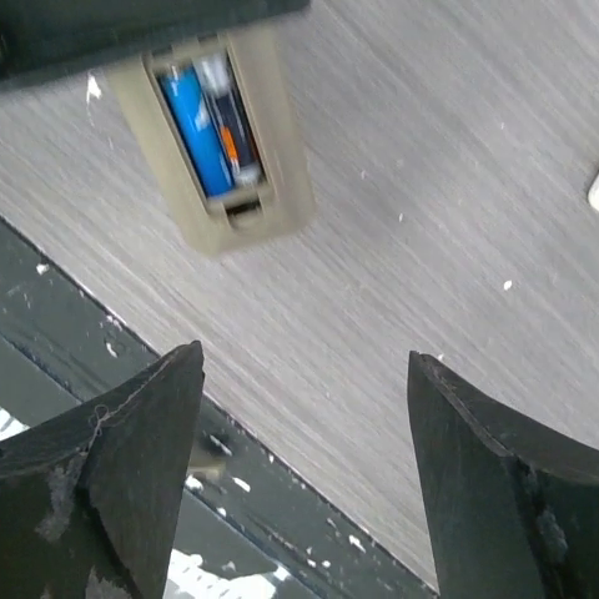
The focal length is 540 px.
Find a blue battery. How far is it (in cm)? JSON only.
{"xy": [180, 86], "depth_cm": 14.8}
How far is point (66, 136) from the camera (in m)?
0.321
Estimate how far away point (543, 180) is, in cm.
32.2
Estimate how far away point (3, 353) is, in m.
0.354
